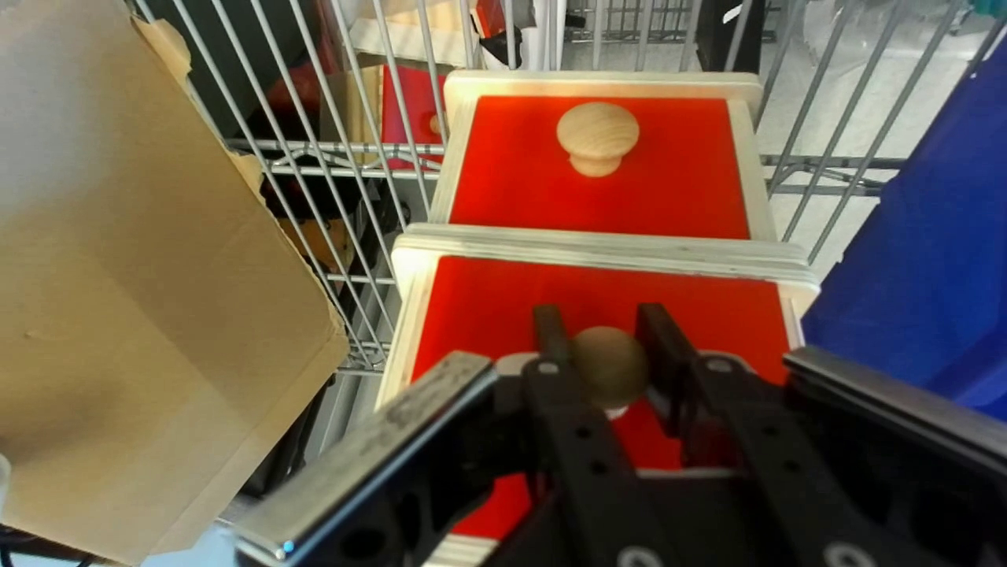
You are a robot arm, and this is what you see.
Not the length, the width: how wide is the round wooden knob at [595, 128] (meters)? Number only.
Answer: 0.031
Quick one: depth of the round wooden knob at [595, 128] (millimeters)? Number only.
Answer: 237
